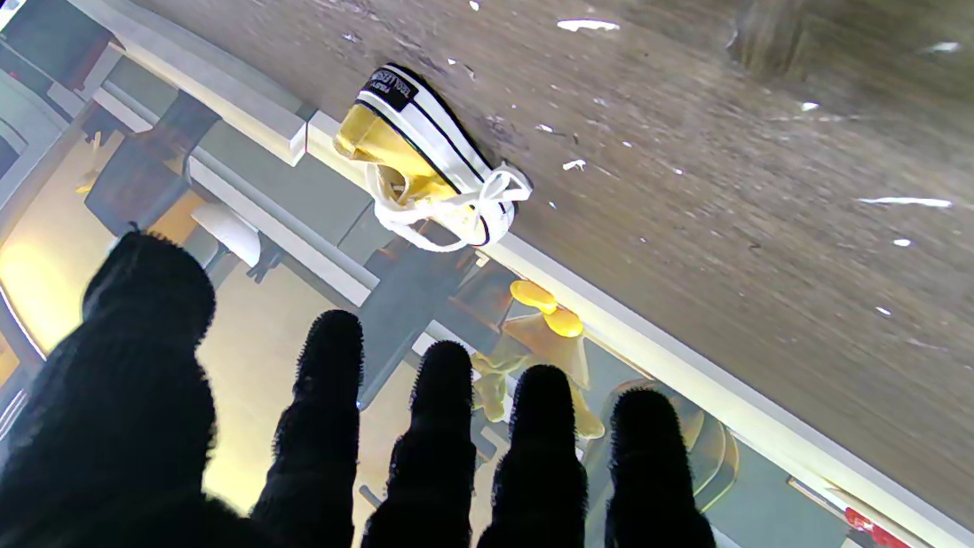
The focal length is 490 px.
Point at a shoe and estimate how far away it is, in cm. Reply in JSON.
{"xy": [435, 182], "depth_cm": 36.2}
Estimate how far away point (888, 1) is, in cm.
9.3
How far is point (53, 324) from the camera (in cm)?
75.4
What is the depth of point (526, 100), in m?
0.250
